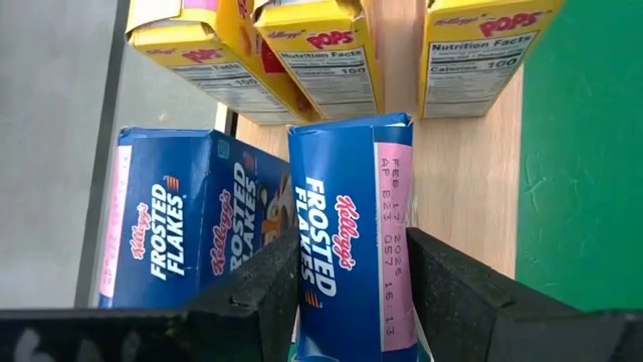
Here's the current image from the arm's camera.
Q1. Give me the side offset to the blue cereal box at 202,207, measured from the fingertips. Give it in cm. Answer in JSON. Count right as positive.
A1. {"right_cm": -5.3}

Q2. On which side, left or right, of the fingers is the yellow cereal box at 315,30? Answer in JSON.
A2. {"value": "left"}

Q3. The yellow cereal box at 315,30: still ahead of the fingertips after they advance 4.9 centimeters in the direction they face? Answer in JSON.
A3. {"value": false}

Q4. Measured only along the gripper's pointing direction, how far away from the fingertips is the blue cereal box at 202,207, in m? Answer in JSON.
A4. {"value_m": 0.007}

